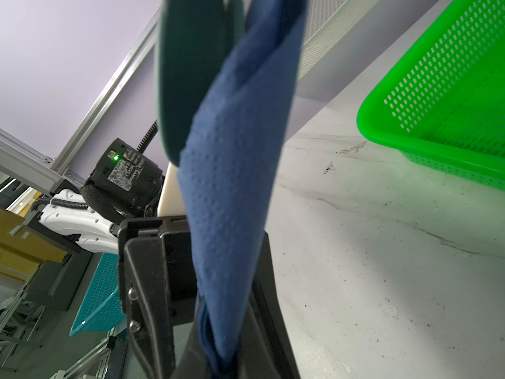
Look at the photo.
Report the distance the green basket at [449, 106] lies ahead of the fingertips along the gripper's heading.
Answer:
Still 26.4 centimetres.
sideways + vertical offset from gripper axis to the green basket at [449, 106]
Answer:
It's 34.1 centimetres right and 3.9 centimetres up.
